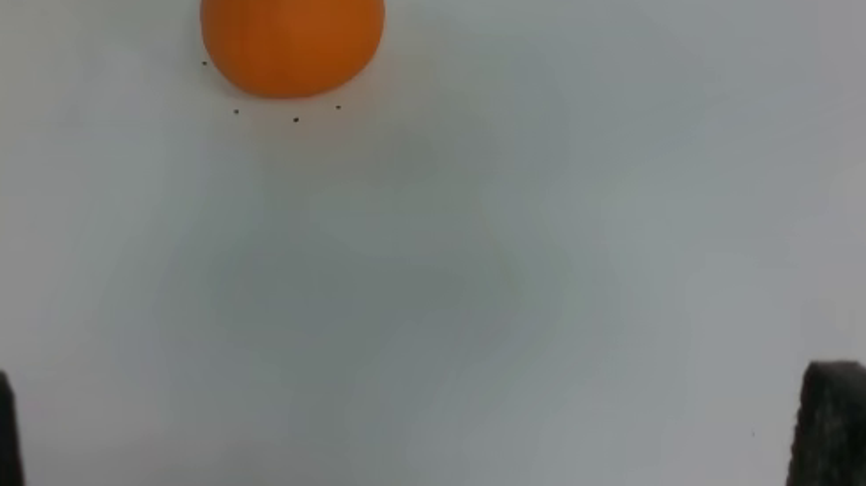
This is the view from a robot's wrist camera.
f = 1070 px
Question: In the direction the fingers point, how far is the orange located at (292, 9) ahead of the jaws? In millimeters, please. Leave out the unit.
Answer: 356

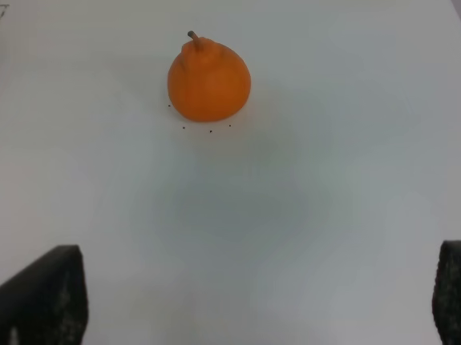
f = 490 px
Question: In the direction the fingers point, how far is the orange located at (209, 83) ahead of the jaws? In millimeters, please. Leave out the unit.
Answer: 356

